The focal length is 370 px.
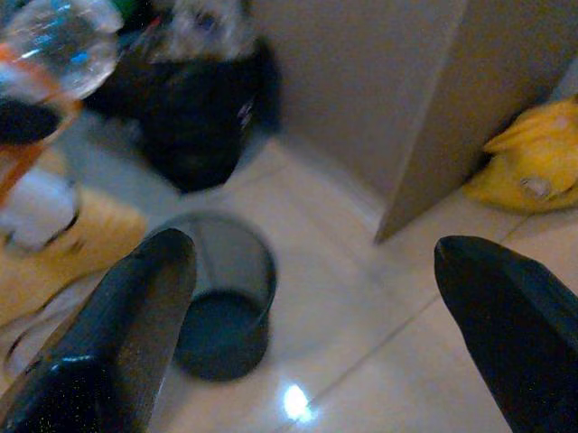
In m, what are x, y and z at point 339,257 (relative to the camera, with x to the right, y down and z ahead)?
(0.117, 0.106, 0.862)

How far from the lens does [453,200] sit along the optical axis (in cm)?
95.3

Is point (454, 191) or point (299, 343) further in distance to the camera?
point (454, 191)

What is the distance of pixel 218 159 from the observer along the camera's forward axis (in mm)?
951

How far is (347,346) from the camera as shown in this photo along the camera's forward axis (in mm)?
745

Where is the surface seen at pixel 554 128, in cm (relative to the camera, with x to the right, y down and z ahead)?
(58.1, -18.5, 80.0)

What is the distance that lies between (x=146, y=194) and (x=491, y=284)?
39.21 inches

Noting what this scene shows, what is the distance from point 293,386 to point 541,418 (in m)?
0.697

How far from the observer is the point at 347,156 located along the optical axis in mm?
908

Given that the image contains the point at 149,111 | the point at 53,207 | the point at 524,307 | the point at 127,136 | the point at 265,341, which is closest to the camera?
the point at 524,307

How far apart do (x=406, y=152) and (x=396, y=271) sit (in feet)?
0.972

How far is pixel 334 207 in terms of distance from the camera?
942mm

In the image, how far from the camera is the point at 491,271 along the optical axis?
0.077 meters

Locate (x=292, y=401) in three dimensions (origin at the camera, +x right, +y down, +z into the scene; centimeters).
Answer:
(0.5, 35.5, 68.4)

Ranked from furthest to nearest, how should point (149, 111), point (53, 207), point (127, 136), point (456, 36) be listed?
point (127, 136)
point (149, 111)
point (456, 36)
point (53, 207)

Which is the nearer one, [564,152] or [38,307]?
[38,307]

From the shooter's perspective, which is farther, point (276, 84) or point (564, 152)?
point (276, 84)

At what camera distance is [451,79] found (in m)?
0.584

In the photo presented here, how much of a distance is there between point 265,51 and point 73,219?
0.715 m

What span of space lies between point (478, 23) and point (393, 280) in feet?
1.730

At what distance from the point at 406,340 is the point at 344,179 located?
1.365ft

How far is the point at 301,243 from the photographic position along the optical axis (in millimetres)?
882

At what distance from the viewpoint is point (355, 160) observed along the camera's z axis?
89.1cm
